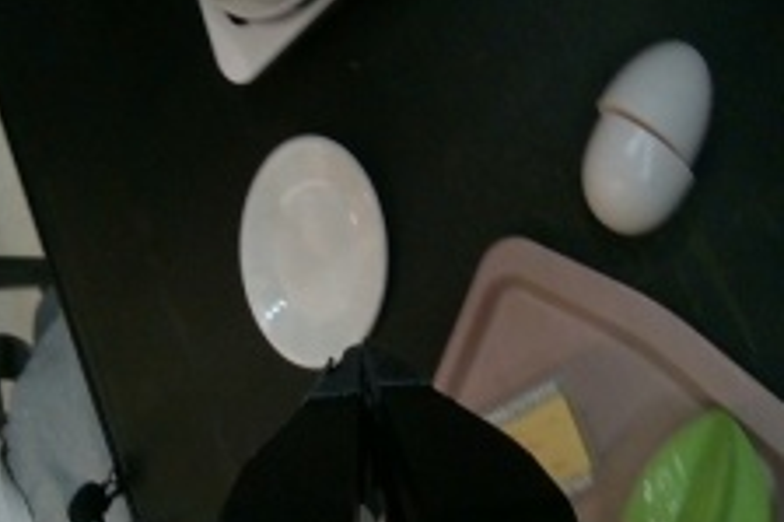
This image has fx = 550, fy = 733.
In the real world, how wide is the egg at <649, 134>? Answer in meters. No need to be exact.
0.04
